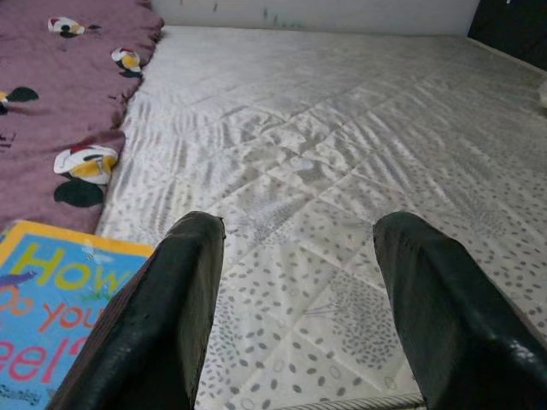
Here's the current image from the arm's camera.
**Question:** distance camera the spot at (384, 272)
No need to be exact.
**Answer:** Roughly 4 in.

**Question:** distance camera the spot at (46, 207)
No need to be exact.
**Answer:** Roughly 17 in.

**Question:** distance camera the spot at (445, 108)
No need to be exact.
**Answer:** Roughly 32 in.

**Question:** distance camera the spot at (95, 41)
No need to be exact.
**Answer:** Roughly 36 in.

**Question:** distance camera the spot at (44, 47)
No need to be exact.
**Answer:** Roughly 34 in.

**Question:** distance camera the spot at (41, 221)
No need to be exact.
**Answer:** Roughly 16 in.

